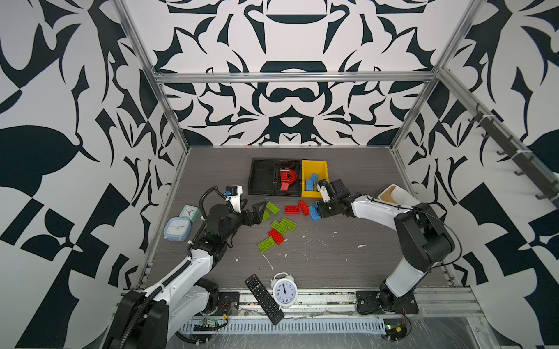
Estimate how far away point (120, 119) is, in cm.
77.8
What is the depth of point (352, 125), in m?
1.196
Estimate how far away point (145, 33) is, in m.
0.844
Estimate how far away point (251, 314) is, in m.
0.736
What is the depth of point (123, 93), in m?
0.795
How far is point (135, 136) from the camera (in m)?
0.866
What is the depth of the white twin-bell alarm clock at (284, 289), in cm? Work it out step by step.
Edges: (272, 292), (297, 286)
Real span ~ 8.8 cm
Span in pixels = sqrt((297 - 272)**2 + (292 - 286)**2) = 26 px
Focal length ~ 220 px
Depth = focal length * real span / span in pixels = 220 * 8.8 / 26 = 74.5 cm
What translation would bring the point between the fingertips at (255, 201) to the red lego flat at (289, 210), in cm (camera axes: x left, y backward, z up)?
-13.3, -15.0, -6.1
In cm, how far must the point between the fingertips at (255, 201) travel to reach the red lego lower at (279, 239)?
19.3
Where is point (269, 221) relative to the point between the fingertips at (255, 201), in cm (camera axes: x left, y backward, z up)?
-4.7, -11.5, -10.2
